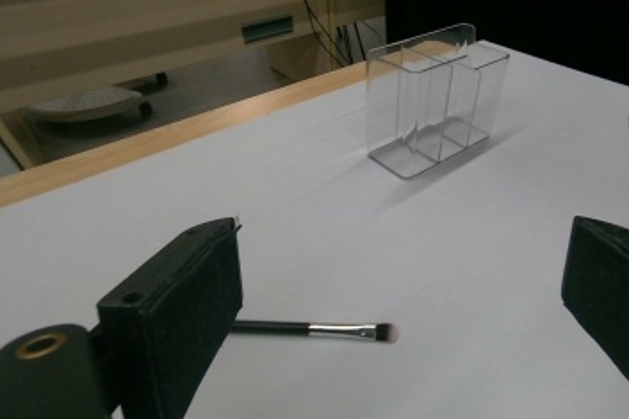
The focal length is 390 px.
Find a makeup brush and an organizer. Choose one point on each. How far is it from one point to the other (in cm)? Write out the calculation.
Makeup brush: at (366, 332), depth ≈ 23.6 cm
Organizer: at (435, 73), depth ≈ 29.8 cm
Gap in the image plane ≈ 18.8 cm
Depth gap = 29.8 − 23.6 = 6.2 cm
Distance = √(gap in the image plane² + depth gap²) = √(18.8² + 6.2²) = 19.8 cm
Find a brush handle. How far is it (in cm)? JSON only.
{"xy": [245, 325], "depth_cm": 24.0}
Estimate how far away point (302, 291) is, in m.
0.26
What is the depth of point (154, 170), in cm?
37.1
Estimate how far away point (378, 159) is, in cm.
36.9
